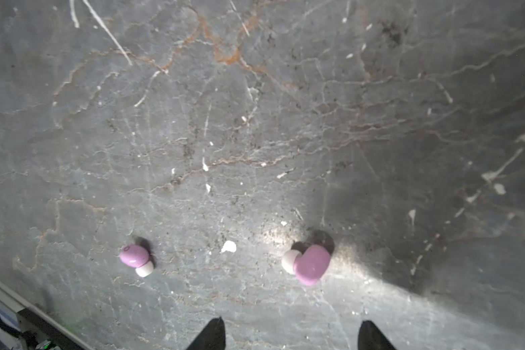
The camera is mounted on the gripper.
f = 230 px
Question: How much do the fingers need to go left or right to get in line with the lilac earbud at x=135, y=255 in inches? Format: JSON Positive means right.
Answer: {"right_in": -4.9}

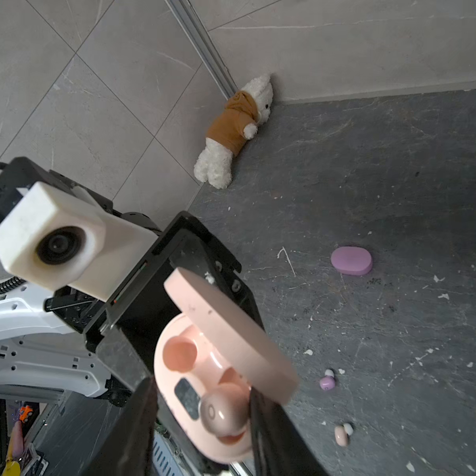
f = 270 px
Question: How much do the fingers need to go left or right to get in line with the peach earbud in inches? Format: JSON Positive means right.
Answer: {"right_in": 0.2}

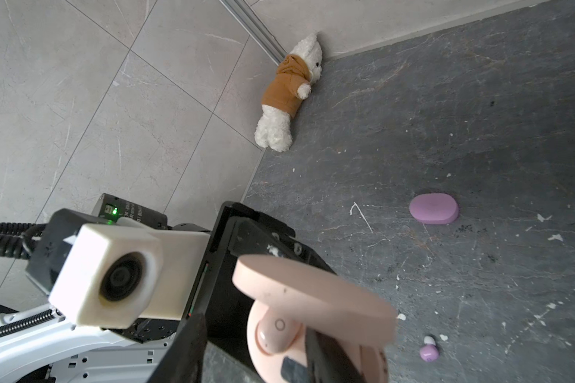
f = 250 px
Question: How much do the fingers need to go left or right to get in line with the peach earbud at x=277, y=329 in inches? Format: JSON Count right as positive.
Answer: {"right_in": 0.3}

